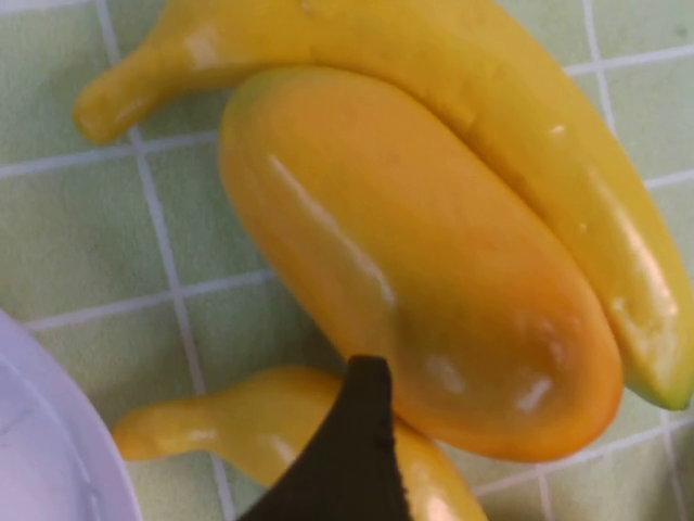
In this image, which is closer: the surface at (261, 365) or the surface at (229, 28)?
A: the surface at (229, 28)
B: the surface at (261, 365)

A

Which of the surface at (362, 498) or the reddish mango @ (422, 271) is the shorter distance from the camera?
A: the surface at (362, 498)
B: the reddish mango @ (422, 271)

A

When you look at this picture and think about how far things are from the camera, which would you say is nearer, the surface at (666, 379) or the surface at (319, 201)?
A: the surface at (319, 201)
B: the surface at (666, 379)

A

Distance of the banana @ (282, 429) from the lens?
A: 6.2 in
B: 3.4 in
C: 1.8 in

A

How far into the scene is the surface at (659, 280), counting from the camera?
A: 2.9 in
B: 6.5 in
C: 4.3 in
D: 1.9 in

B

Estimate the camera's range to the surface at (135, 293).
A: 7.0 in
B: 15.9 in
C: 10.5 in

A

